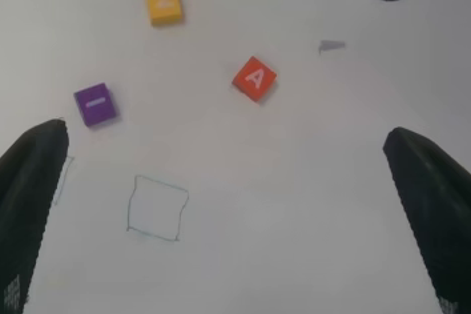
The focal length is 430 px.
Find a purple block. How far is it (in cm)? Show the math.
Position in the image: (93, 97)
Endpoints: (89, 88), (102, 122)
Apparent span = √((102 − 89)² + (122 − 88)²) = 36 px
Physical span ≈ 3.2 cm
Distance = focal length × physical span / apparent span = 430 × 3.2 / 36 = 38.2 cm
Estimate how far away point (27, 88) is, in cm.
39.6
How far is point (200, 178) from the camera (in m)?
0.40
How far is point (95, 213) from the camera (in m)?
0.39
